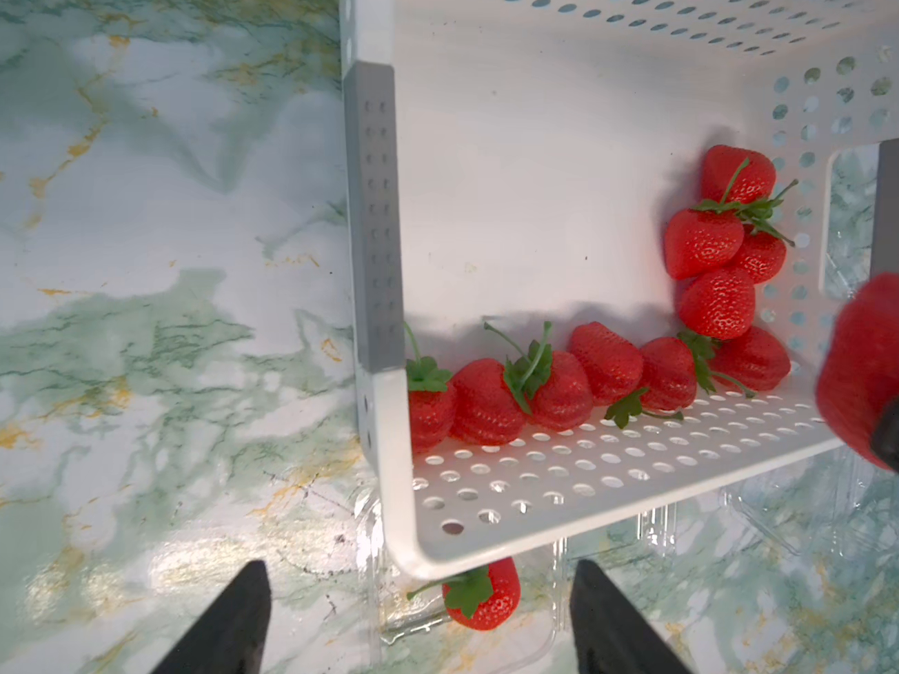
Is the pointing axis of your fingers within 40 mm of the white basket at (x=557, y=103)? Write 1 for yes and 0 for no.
0

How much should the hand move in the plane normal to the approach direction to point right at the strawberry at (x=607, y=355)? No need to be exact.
Right: 10 cm, down: 3 cm.

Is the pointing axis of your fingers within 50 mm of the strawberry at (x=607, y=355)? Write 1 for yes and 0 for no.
0

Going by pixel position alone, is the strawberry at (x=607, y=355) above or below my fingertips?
Above.

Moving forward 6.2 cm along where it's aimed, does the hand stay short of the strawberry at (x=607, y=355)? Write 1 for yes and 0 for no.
1

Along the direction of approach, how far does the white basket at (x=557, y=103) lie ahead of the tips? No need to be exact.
Approx. 21 cm.

